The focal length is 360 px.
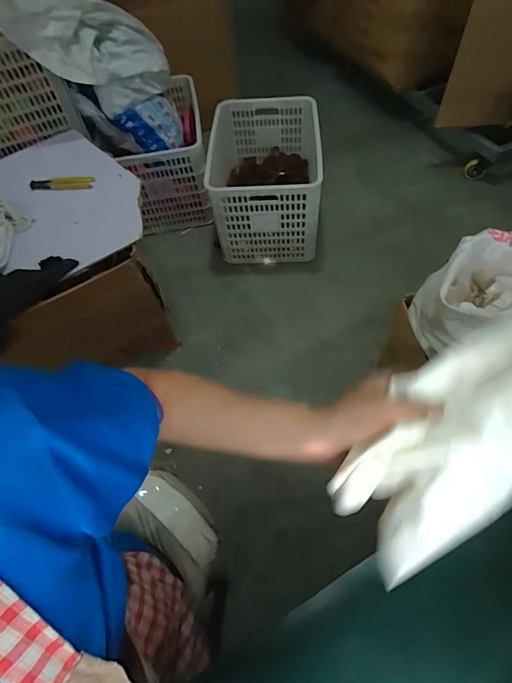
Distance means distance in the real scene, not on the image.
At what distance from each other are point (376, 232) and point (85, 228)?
151.4 centimetres

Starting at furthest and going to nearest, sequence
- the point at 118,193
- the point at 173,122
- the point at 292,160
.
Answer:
the point at 292,160, the point at 173,122, the point at 118,193

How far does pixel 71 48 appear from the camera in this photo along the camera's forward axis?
125.1 cm

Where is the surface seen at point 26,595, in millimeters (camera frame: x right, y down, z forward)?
(-115, 128, 185)

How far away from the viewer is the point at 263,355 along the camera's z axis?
4.770 feet

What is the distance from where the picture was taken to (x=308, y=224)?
146.6 cm

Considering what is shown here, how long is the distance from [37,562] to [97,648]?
0.093 metres

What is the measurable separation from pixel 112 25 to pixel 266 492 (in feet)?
5.535

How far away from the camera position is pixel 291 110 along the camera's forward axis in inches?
64.87

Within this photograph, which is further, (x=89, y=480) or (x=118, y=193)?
(x=118, y=193)

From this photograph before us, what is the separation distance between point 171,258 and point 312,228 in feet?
2.178

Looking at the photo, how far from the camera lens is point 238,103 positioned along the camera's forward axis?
165.7cm

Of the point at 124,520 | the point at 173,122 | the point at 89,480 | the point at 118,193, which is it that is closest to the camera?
the point at 89,480

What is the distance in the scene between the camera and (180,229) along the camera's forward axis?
5.923ft

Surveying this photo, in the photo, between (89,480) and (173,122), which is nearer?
(89,480)

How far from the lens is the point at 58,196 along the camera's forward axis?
1225 millimetres

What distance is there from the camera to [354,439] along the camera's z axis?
0.331m

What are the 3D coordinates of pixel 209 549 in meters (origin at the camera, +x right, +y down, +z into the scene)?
(-0.080, 0.366, 0.637)

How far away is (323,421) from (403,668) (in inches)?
10.56

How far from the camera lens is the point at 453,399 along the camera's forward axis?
13.22 inches

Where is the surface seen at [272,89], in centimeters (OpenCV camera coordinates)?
(11.2, -163.0, 238.8)

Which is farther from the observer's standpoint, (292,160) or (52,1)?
(292,160)

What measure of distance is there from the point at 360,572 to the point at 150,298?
107.5 cm
